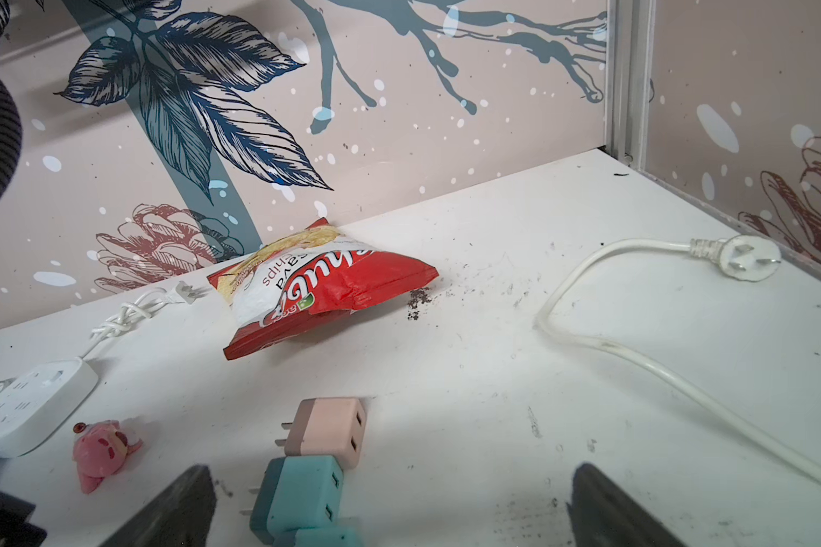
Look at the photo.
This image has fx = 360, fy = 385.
Turn the photo upside down with a half-turn. Is the pink pig at (104, 447) then to the left or right of the blue socket block at (301, 489)?
Right.
Which word wrongly describes where the blue socket block at (301, 489) is relative to the pink pig at (104, 447), right or left?
Left.
